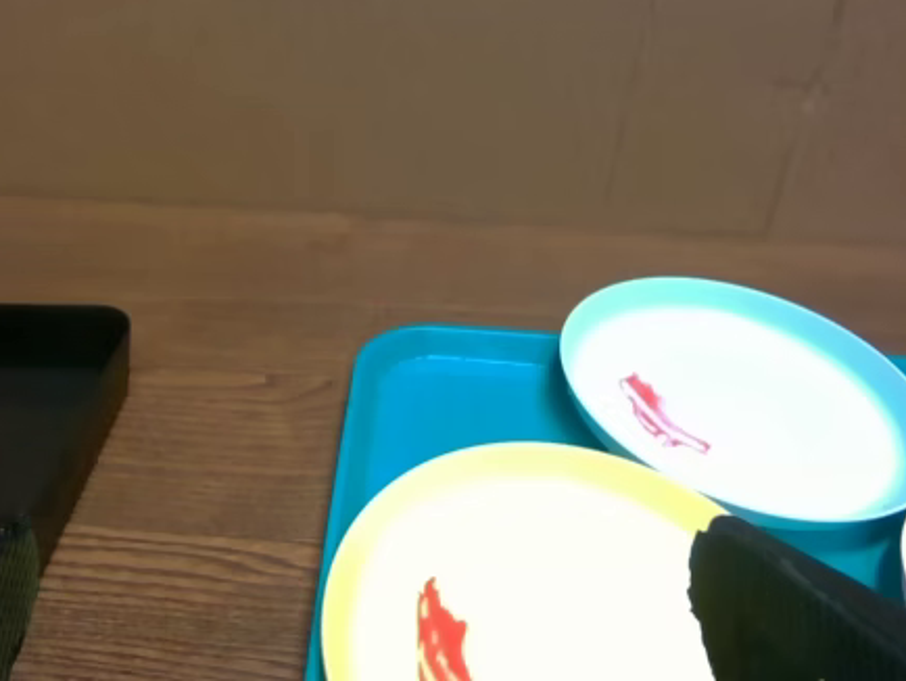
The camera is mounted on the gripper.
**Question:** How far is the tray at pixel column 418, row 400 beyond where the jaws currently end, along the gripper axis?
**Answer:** 25.4 centimetres

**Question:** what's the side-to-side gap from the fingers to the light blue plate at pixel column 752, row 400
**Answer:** right by 21.7 centimetres

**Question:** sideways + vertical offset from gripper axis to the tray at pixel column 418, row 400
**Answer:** right by 3.0 centimetres / down by 14.6 centimetres

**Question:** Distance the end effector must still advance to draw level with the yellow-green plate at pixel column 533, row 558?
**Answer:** 14.2 centimetres

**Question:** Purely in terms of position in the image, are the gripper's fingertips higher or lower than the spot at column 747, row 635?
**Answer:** higher

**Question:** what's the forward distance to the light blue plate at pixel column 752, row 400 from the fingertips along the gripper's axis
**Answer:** 24.7 centimetres

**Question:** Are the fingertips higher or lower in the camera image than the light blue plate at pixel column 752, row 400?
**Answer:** lower

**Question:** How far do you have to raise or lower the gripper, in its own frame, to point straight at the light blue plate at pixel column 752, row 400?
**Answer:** down by 14.1 centimetres

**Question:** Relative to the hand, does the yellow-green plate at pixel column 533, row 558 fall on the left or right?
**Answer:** right

